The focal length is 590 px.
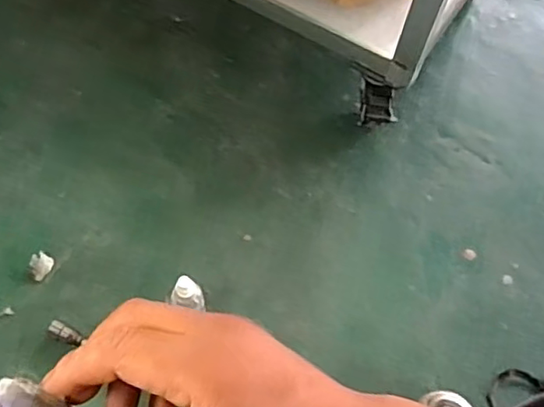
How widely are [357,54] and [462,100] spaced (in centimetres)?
23.5

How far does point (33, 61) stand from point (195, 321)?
0.952m

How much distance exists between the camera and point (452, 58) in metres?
1.088

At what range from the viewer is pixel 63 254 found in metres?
0.890

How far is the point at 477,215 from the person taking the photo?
3.131 feet

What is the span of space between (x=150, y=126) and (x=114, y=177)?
11.7 cm

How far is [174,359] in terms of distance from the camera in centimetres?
26.0

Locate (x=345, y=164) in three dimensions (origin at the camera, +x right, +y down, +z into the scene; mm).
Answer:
(120, -65, 975)

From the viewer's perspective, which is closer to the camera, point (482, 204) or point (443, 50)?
point (482, 204)

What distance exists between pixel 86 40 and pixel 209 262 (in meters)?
0.526

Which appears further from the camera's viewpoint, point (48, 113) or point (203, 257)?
point (48, 113)

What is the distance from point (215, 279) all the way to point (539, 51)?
0.753 metres

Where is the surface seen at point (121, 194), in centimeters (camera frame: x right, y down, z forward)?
(-24.5, -1.6, 94.8)

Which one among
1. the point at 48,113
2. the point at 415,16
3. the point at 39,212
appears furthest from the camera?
the point at 48,113

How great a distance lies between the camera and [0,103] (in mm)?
1033

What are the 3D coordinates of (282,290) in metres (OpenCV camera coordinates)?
(0.014, 0.125, 0.865)

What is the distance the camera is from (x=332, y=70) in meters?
1.065

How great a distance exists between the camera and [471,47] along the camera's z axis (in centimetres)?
110.5

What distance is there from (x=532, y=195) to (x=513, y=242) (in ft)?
0.320

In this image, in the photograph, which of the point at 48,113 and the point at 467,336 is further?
the point at 48,113

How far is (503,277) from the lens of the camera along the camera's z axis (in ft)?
2.970

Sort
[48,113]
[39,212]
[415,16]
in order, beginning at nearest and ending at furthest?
[415,16] → [39,212] → [48,113]

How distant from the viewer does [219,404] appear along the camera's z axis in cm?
25.4
